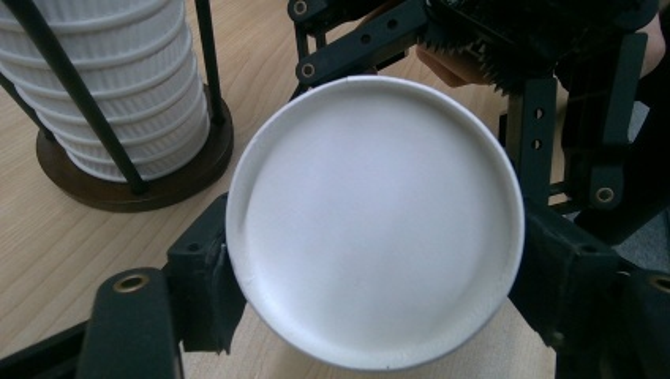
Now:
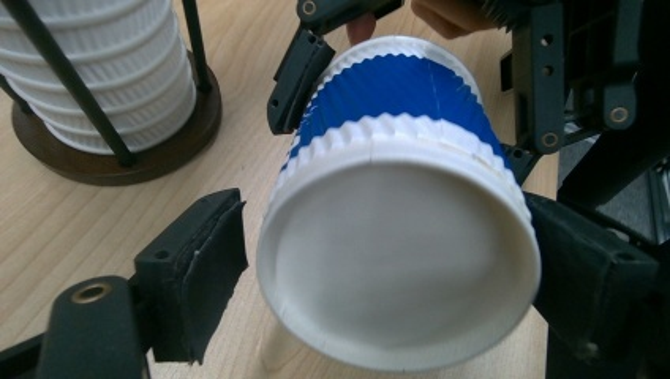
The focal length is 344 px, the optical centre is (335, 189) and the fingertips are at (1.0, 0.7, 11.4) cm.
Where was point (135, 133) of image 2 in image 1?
[148, 163]
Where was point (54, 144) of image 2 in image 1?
[72, 170]
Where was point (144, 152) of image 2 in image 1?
[156, 180]
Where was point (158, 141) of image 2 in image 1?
[170, 171]
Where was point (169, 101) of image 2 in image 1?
[184, 134]
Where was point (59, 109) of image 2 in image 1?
[79, 139]
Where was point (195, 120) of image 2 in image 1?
[206, 151]
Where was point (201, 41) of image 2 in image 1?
[216, 77]
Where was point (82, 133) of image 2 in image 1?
[99, 161]
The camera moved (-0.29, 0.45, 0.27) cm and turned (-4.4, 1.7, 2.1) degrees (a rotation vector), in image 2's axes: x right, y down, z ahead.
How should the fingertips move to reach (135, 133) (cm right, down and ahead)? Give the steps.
Match in image 1: (148, 163)
Lens distortion: small
Corrected for the turn = (148, 163) rotated by (4.4, -1.7, -2.1) degrees = (132, 143)
Shift in y = 143 - 133 = 10 px
Pixels from centre = 143 - 189 = -46 px
Depth = (focal length * move down - pixels from centre * move ahead) / shift = (344 * 0.45 - (-46) * 0.27) / 10 = (154.8 - (-12.42)) / 10 = 167.22 / 10 = 16.7 cm
Right of the camera = (x - centre x) * depth / focal length = (135 - 335) * 16.7 / 344 = -9.7 cm
Down from the camera = (y - centre y) * depth / focal length = (133 - 189) * 16.7 / 344 = -2.7 cm
Offset = (right, down, depth) - fingertips = (-9.7, -2.7, 16.7) - (1.0, 0.7, 11.4) = (-10.7, -3.4, 5.3) cm
Between the fingers? no
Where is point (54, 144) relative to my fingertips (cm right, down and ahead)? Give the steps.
Match in image 1: (72, 170)
Lens distortion: small
Corrected for the turn = (72, 170) rotated by (4.4, -1.7, -2.1) degrees = (53, 153)
Shift in y = 153 - 144 = 9 px, too small to triangulate
Depth by eye ~ 17.7 cm
Right of the camera ~ -14.6 cm
Down from the camera ~ -2.4 cm
Offset = (right, down, depth) - fingertips = (-14.6, -2.4, 17.7) - (1.0, 0.7, 11.4) = (-15.6, -3.1, 6.3) cm
Between the fingers? no
